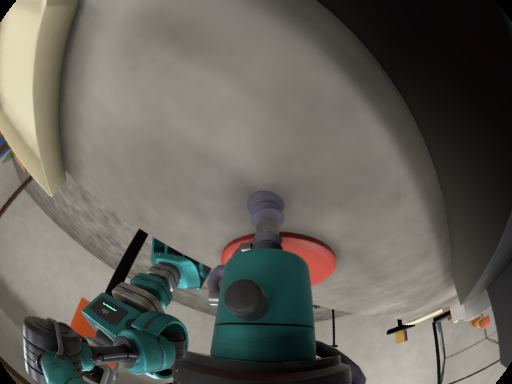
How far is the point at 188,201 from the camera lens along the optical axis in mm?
126

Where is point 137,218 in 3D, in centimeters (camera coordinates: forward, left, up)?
(15.3, 11.5, -2.6)

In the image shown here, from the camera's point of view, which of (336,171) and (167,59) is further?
(336,171)

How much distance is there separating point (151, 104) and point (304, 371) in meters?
0.126

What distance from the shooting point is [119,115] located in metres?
0.086

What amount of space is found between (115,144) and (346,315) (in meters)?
5.598

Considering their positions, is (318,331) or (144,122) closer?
(144,122)

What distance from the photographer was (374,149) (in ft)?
0.272

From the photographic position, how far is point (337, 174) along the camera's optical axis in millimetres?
97

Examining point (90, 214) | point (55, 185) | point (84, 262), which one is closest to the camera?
point (55, 185)

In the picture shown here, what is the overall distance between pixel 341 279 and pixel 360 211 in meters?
0.116

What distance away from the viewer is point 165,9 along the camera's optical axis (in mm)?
48

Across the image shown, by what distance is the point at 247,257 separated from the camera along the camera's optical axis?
0.068m

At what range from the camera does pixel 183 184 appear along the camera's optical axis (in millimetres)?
116

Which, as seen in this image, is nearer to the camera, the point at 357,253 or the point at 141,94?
the point at 141,94

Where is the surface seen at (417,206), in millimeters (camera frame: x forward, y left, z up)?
(102, -122, -11)

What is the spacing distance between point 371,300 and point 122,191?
38.6 centimetres

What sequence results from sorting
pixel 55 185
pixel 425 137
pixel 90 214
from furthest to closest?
pixel 90 214, pixel 55 185, pixel 425 137

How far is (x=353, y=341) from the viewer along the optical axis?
3.096 m

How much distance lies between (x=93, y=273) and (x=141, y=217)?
614.4 centimetres

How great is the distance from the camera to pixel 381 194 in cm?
10.1

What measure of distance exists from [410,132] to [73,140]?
0.245 m

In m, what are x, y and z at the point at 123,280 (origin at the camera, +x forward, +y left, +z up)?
(1.163, 1.126, -0.752)
